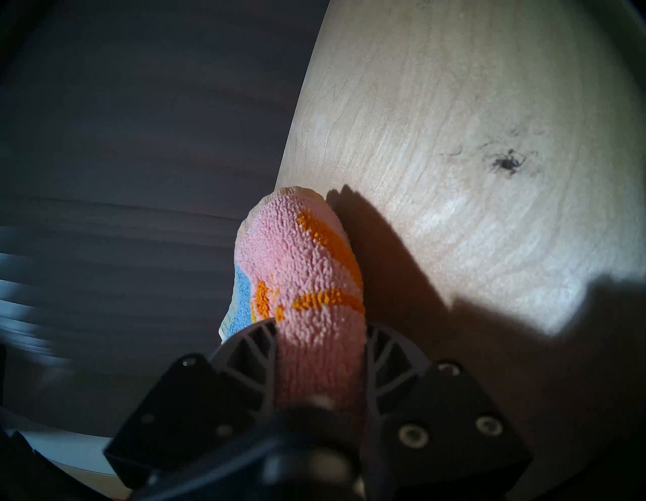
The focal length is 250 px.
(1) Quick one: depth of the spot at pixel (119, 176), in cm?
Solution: About 76.1 centimetres.
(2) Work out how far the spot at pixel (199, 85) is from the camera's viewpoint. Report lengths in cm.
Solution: About 65.0 centimetres.
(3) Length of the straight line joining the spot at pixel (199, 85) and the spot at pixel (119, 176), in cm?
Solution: About 42.9 centimetres.
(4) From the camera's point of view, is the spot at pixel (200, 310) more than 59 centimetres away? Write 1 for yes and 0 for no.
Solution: 1
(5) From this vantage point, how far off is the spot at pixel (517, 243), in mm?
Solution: About 69 millimetres.
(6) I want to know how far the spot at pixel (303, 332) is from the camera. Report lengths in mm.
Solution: About 91 millimetres.
